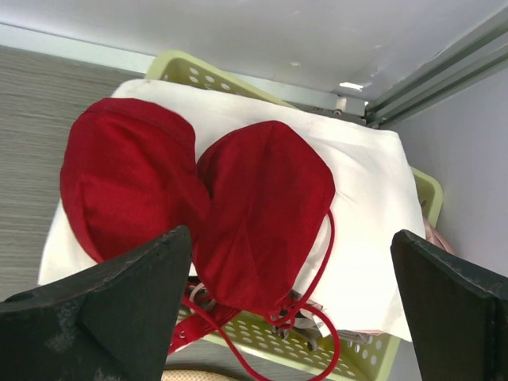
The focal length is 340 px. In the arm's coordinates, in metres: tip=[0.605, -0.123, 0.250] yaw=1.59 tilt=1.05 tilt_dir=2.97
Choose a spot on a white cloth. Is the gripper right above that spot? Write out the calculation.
White cloth: at (375, 204)
Spot straight below the gripper: (249, 240)
Offset right in the image ≈ 0.100 m
Offset up in the image ≈ 0.028 m
Image right, in the arm's axes = (cos(yaw), sin(yaw)) = (cos(1.59), sin(1.59)) = (-0.019, 1.000)
Image up, in the arm's axes = (-sin(yaw), cos(yaw)) = (-1.000, -0.019)
Move = offset right × image right + offset up × image up = 0.100 × (-0.019, 1.000) + 0.028 × (-1.000, -0.019) = (-0.030, 0.099) m
Goal = tip + move = (0.605, -0.123) + (-0.030, 0.099) = (0.575, -0.024) m
Length of the move = √((-0.030)² + 0.099²) = 0.103 m
Lined up (within 0.02 m)? 0.103 ≥ 0.02, so no
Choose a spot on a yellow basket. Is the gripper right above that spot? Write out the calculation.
Yellow basket: at (365, 363)
Spot straight below the gripper: (249, 240)
Offset right in the image ≈ 0.130 m
Offset up in the image ≈ -0.119 m
Image right, in the arm's axes = (cos(yaw), sin(yaw)) = (cos(1.59), sin(1.59)) = (-0.019, 1.000)
Image up, in the arm's axes = (-sin(yaw), cos(yaw)) = (-1.000, -0.019)
Move = offset right × image right + offset up × image up = 0.130 × (-0.019, 1.000) + (-0.119) × (-1.000, -0.019) = (0.117, 0.132) m
Goal = tip + move = (0.605, -0.123) + (0.117, 0.132) = (0.722, 0.009) m
Length of the move = √(0.117² + 0.132²) = 0.176 m
Lined up (within 0.02 m)? 0.176 ≥ 0.02, so no
